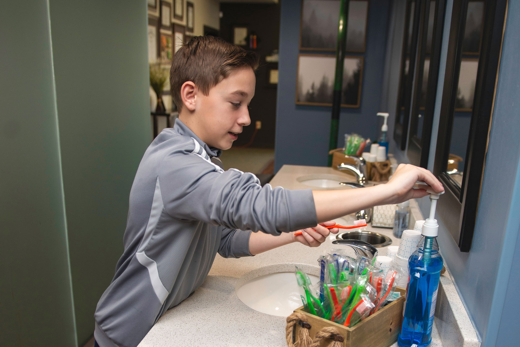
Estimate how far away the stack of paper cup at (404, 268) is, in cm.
99.1
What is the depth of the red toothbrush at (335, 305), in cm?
76.1
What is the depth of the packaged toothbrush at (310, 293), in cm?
79.6
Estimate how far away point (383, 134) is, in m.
2.480
